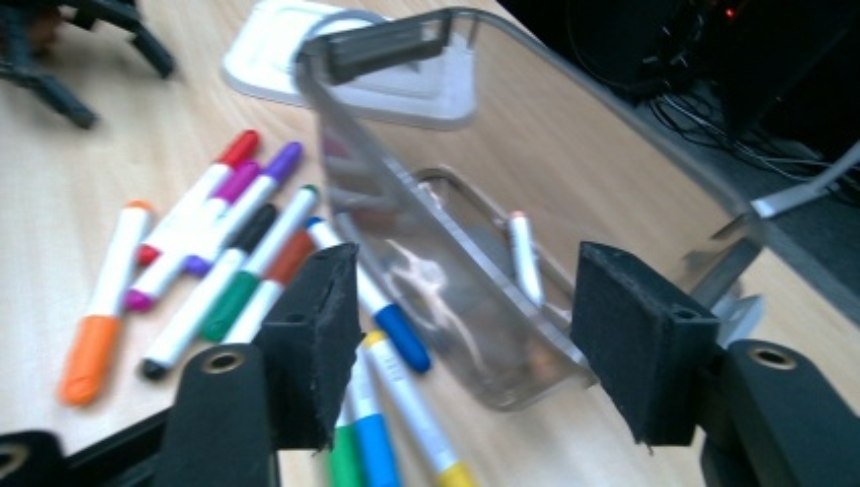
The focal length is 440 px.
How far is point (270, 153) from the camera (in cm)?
36.4
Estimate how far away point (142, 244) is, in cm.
27.9
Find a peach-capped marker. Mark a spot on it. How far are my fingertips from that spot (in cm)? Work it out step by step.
Where the fingertips would meet: at (464, 269), depth ≈ 11.2 cm
Peach-capped marker: at (88, 362), depth ≈ 23.1 cm
Forward = object depth - fingertip depth = 23.1 - 11.2 = 11.9 cm
Right of the fingertips ≈ -18.9 cm
Down from the fingertips ≈ 5.6 cm
Straight-line distance = √(forward² + right² + down²) = √(11.9² + (-18.9)² + 5.6²) = 23.0 cm
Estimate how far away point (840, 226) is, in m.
1.589
